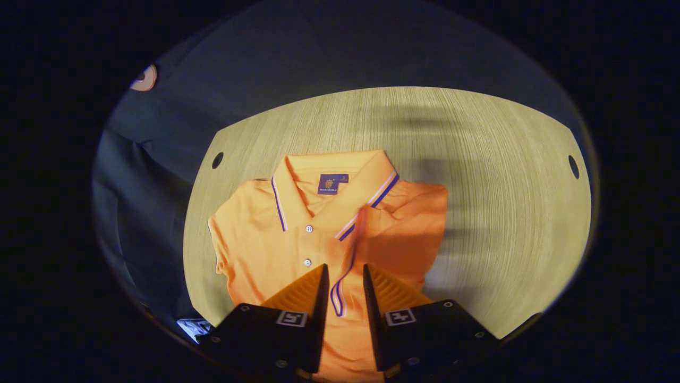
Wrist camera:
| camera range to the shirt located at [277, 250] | 20.7 cm. |
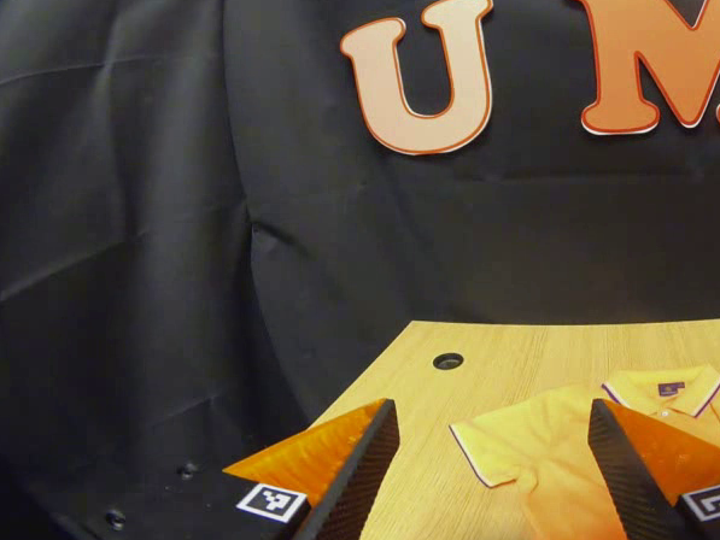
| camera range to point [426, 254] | 75.0 cm. |
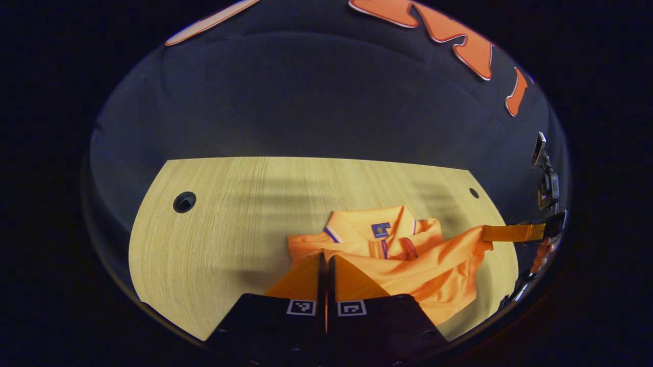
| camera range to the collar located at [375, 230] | 26.4 cm. |
